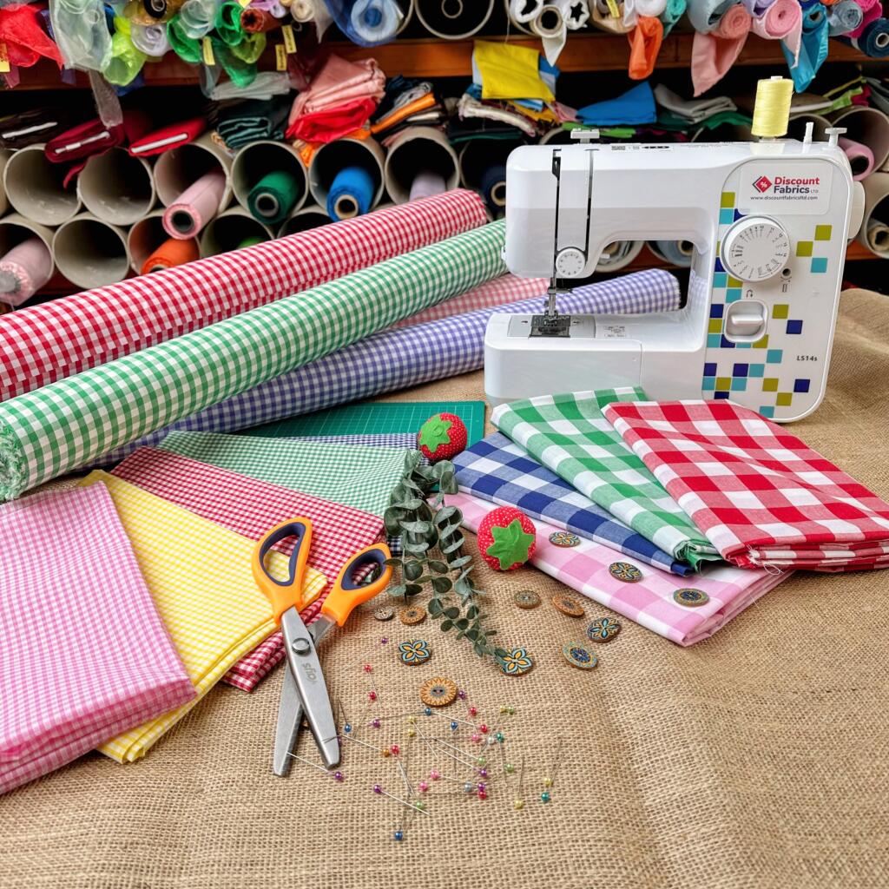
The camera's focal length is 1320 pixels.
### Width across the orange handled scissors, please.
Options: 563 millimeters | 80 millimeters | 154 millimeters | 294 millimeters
80 millimeters

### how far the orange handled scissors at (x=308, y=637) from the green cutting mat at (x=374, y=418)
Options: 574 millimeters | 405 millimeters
405 millimeters

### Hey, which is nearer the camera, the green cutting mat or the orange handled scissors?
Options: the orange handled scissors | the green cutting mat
the orange handled scissors

